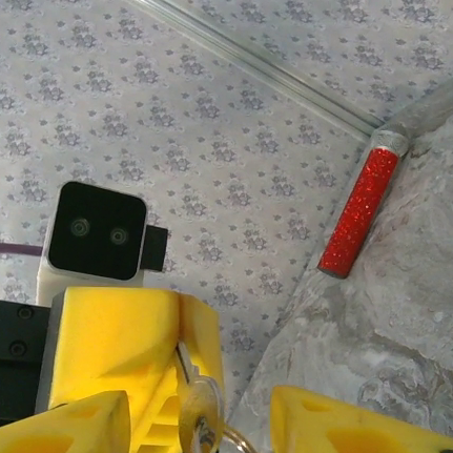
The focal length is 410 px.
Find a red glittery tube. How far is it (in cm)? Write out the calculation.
Position in the image: (345, 244)
Endpoints: (330, 275), (395, 133)
Size in pixels = √((395 − 330)² + (275 − 133)²) = 156 px
True size ≈ 21.2 cm
Distance = focal length × true size ÷ size in pixels = 410 × 21.2 ÷ 156 = 55.7 cm
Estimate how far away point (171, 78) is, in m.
0.762
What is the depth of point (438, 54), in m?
0.571
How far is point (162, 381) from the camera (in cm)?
10.4
